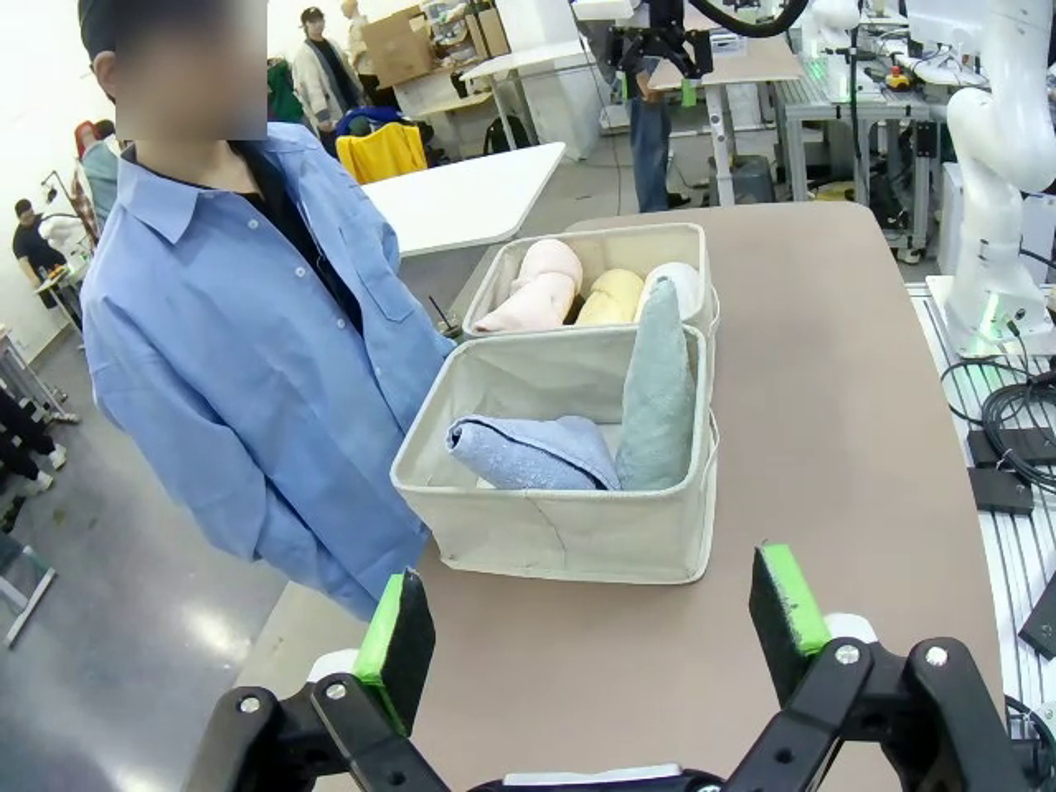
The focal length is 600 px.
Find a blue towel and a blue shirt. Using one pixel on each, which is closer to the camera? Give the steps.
Blue towel: at (518, 454), depth: about 49.7 cm
Blue shirt: at (269, 413), depth: about 64.5 cm
Compare the depths: 49.7 < 64.5
Answer: blue towel
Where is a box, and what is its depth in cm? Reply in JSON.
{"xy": [398, 40], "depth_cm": 333.9}
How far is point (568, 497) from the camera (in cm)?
47.5
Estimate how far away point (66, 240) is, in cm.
350.0
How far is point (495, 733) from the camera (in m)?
0.47
